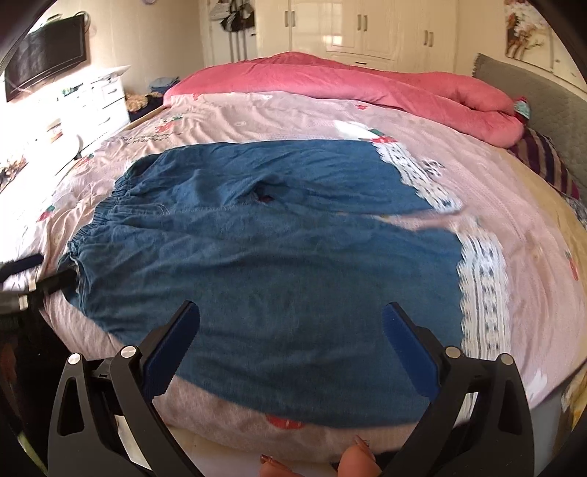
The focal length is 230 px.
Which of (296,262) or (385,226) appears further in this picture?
(385,226)

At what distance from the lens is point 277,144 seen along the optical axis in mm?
351

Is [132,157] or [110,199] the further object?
[132,157]

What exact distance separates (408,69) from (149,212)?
2.945 m

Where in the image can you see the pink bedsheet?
(514,235)

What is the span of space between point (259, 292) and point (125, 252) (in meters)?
0.160

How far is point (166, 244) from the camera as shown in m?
0.203

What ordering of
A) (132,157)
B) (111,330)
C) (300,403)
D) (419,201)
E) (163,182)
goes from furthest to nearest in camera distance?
(132,157) > (163,182) > (419,201) > (111,330) > (300,403)

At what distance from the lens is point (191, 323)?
9.5 cm

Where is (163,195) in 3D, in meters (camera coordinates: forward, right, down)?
(0.276, -0.181, -0.066)

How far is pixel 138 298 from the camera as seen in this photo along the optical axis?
167 mm

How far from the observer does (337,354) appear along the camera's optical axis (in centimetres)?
14.1

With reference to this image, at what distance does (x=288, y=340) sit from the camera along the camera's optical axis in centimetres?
14.9

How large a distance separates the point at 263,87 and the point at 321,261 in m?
0.720

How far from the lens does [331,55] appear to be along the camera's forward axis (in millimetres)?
1880

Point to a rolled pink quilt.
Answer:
(367,83)

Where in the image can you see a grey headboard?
(550, 98)

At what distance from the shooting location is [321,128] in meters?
0.433

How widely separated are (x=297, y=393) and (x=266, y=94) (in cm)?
77.5

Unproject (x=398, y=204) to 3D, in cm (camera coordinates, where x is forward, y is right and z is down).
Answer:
(24.5, 12.9, -4.4)
